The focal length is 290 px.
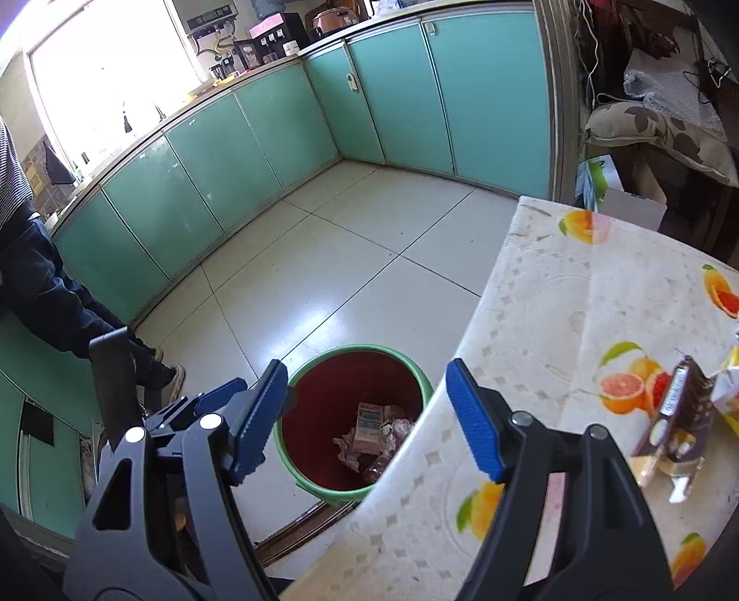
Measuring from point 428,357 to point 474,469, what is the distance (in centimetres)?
54.7

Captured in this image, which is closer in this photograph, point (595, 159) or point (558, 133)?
point (558, 133)

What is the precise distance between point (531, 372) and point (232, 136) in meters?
1.537

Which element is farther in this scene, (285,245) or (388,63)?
(285,245)

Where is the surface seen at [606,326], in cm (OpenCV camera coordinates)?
(17.1, 2.6, 14.9)

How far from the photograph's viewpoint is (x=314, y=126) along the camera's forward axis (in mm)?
1441

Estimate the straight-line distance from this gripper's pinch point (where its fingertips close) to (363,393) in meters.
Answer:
0.427

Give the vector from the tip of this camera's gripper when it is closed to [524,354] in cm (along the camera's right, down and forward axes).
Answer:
(10.2, 0.6, 3.5)

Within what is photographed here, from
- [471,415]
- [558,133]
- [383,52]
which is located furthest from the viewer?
[383,52]

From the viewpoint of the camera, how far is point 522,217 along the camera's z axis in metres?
0.243

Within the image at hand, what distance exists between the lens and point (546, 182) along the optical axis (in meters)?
0.767

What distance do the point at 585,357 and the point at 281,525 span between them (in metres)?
0.687

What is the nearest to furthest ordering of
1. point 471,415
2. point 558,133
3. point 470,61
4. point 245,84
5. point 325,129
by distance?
point 471,415, point 558,133, point 470,61, point 245,84, point 325,129

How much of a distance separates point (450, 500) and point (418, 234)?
2.998 ft

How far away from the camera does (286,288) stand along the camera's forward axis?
99.7cm

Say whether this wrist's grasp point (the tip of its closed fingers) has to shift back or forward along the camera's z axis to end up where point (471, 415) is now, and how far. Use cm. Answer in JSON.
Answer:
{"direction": "back", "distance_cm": 4.4}

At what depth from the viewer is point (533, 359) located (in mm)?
159

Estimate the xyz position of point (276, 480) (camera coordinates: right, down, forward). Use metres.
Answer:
(-0.220, 0.458, 0.549)

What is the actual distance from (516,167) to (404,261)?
52.9cm

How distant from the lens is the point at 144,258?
1.135 metres

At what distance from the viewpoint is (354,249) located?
1.022 metres

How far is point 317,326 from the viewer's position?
0.834 m

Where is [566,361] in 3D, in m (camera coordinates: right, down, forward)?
(0.130, 0.046, 0.149)

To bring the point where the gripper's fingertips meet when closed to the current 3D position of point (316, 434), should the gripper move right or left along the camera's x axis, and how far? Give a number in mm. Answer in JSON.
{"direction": "left", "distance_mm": 96}

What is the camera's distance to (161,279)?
1.251 metres

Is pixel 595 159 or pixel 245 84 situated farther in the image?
pixel 245 84

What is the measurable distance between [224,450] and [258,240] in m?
1.366
